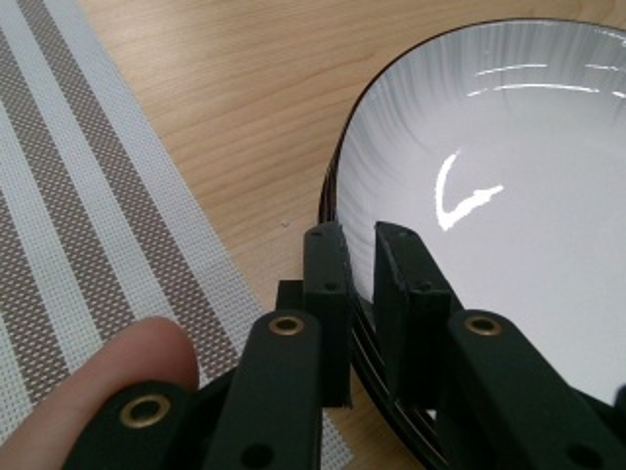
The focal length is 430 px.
Input: What's the camera depth reading for the surface at (294, 69)? Round it.
Output: approx. 0.22 m
Input: What's the camera depth reading for the surface at (10, 102)? Round it.
Output: approx. 0.18 m
Input: What's the camera depth reading for the surface at (6, 226)? Round it.
Output: approx. 0.15 m
Input: What's the camera depth reading for the surface at (12, 300)? Round it.
Output: approx. 0.14 m
Input: What's the camera depth reading for the surface at (482, 118)? Round it.
Output: approx. 0.18 m
Input: What's the camera depth reading for the surface at (245, 65)? Round it.
Output: approx. 0.21 m
Input: How far away does the surface at (300, 312) sit from the point where this was shot? Round it.
Output: approx. 0.07 m
Input: Judging from the image, how far is the surface at (482, 118) from the surface at (6, 226)? Round it.
Output: approx. 0.19 m
